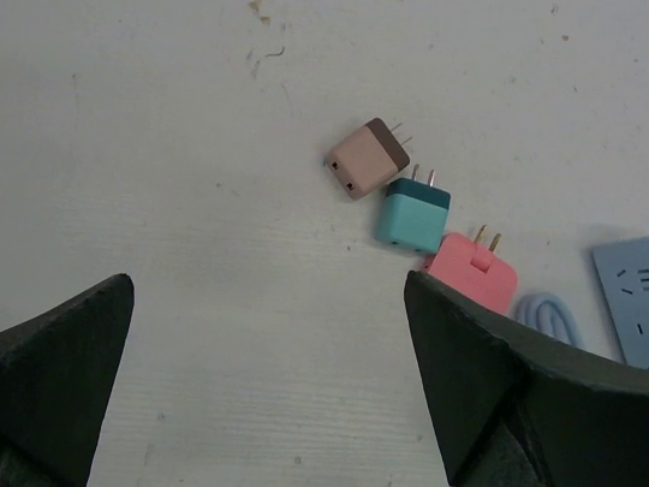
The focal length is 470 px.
How far to the side of the end effector does the teal plug near [415, 209] lie?
(1) 3.6 in left (2) 3.6 in right
(2) 3.6 in right
In gripper-forward terms, how far away is the pink plug near [465, 265] from the tips?
(1) 2.9 in (2) 4.1 in
(2) 4.1 in
camera to the teal plug near [415, 209] distance pls
(1) 8.4 in (2) 12.6 in
(2) 12.6 in
does the gripper need to shift left to line up with the pink plug near [465, 265]
(1) No (2) Yes
(1) No
